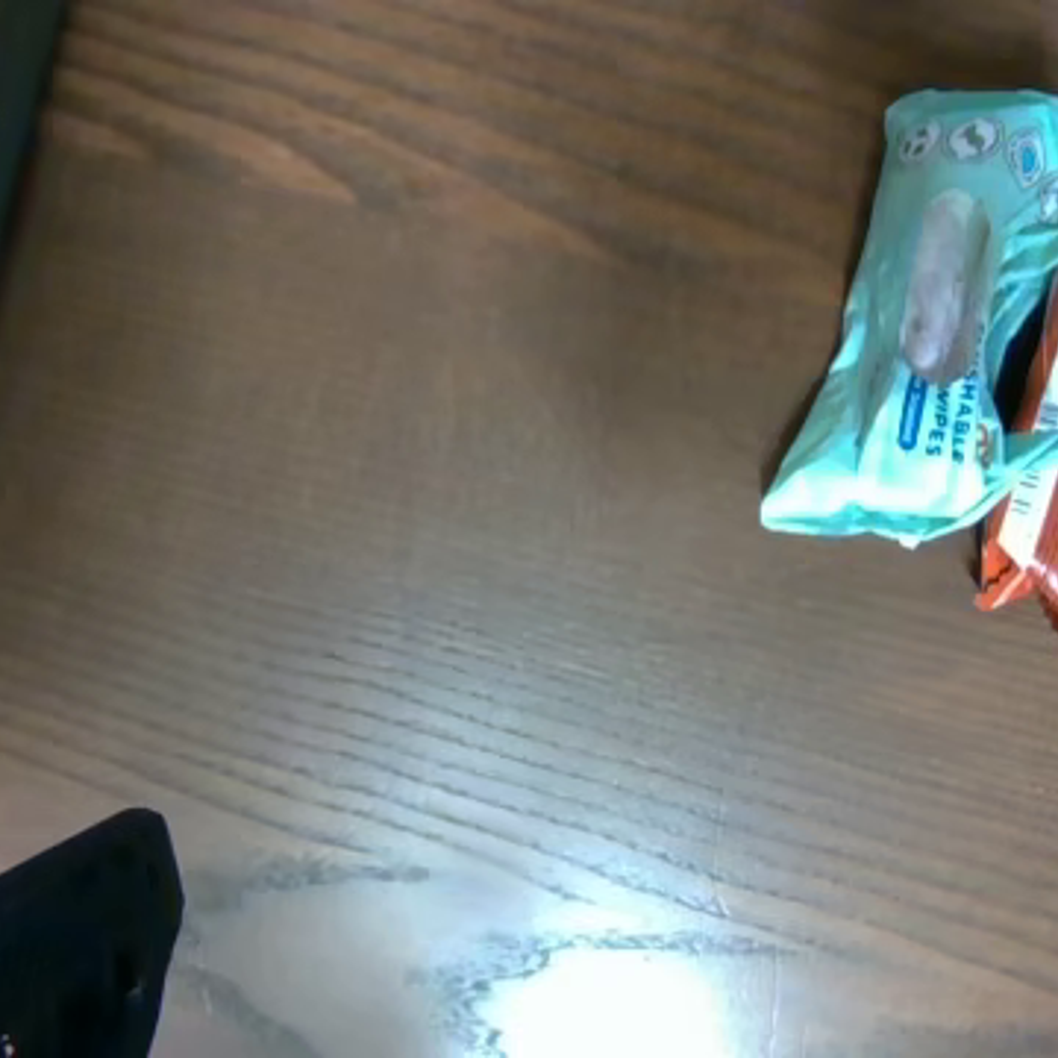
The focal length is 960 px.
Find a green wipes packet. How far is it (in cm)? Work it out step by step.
Position in the image: (1012, 180)
Endpoints: (901, 539), (1042, 96)
Size in the image = sqrt((1042 - 901)^2 + (539 - 96)^2) = 465 px
Real size: about 11.0 cm
Distance from the camera = focal length * real size / size in the image = 960 * 11.0 / 465 = 22.7 cm
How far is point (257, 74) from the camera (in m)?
0.265
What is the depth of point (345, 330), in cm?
26.8
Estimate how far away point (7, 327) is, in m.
0.269
